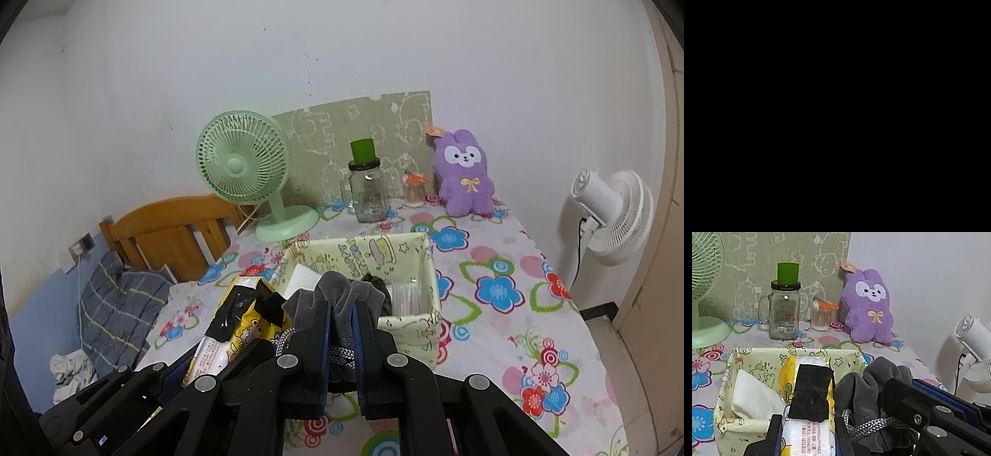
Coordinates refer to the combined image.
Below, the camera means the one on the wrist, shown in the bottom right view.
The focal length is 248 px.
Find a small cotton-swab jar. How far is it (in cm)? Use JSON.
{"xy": [822, 316], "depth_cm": 66.2}
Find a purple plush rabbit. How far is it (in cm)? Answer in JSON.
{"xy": [869, 306], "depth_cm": 62.0}
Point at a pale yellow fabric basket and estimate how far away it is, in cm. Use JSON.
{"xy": [738, 427], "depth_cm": 22.5}
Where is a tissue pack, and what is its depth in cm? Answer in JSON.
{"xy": [807, 451], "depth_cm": 9.2}
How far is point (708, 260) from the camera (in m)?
0.431
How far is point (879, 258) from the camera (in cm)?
68.1
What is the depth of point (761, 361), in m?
0.362
